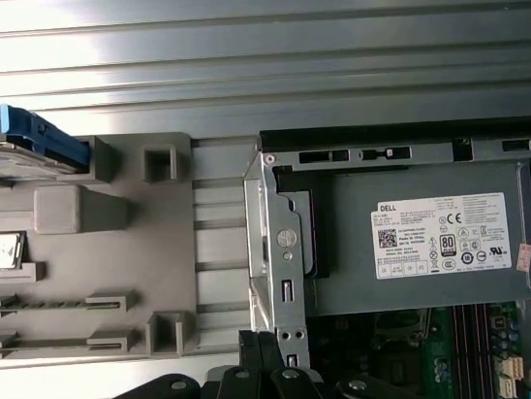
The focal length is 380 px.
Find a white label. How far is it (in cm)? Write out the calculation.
Pixel: (454, 234)
Opposite edges: (373, 241), (507, 229)
Size in the image = √((507 − 373)² + (241 − 229)²) = 135 px
Actual size ≈ 7.7 cm
Depth = focal length × actual size ÷ size in the image = 380 × 7.7 ÷ 135 = 21.7 cm
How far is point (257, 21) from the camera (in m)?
0.379
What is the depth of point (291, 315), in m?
0.196
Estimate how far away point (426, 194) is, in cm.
21.4
